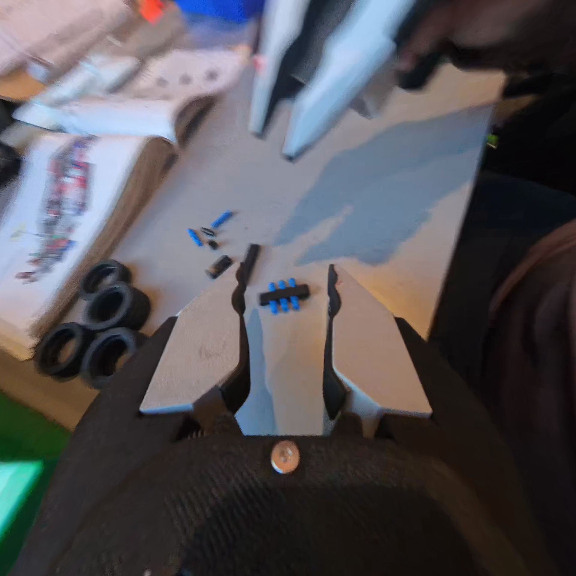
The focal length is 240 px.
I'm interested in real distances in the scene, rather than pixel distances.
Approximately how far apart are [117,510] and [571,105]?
1.02 meters

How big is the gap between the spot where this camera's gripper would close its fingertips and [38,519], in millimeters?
130

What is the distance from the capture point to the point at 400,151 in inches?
8.91

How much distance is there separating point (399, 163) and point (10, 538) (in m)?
0.34

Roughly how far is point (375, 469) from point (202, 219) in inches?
9.60

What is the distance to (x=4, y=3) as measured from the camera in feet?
1.05

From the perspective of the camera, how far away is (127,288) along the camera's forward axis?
19.3 centimetres

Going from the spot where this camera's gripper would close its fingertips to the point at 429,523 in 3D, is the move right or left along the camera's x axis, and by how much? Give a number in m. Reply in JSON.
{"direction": "right", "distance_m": 0.025}

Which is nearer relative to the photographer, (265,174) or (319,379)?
(319,379)

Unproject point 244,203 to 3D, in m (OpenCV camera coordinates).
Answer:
(-0.043, -0.084, 0.240)

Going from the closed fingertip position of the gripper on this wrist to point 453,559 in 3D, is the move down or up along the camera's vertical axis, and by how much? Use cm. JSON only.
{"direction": "down", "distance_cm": 5.8}

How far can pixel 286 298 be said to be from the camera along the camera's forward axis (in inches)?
7.00

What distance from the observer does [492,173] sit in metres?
0.30

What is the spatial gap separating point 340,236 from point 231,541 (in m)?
0.19

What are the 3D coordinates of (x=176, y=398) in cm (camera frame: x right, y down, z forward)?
(-3.0, 3.0, 6.5)

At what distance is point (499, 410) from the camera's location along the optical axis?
181mm

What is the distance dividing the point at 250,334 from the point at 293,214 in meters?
0.12

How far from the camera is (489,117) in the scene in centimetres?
22.2

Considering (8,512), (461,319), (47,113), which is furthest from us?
(47,113)

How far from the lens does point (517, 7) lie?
0.14 m

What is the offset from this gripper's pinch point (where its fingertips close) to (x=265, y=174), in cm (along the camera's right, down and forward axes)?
(-2.3, -10.4, 10.1)

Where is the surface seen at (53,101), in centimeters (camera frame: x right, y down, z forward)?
(-44.8, -35.7, 46.2)

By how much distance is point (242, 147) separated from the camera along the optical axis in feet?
0.93

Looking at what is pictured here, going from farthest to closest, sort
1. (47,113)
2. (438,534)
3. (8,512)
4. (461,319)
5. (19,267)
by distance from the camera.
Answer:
(47,113) → (19,267) → (461,319) → (8,512) → (438,534)

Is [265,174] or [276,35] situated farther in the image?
[265,174]

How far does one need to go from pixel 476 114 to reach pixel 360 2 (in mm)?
192

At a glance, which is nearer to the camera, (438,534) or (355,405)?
(438,534)
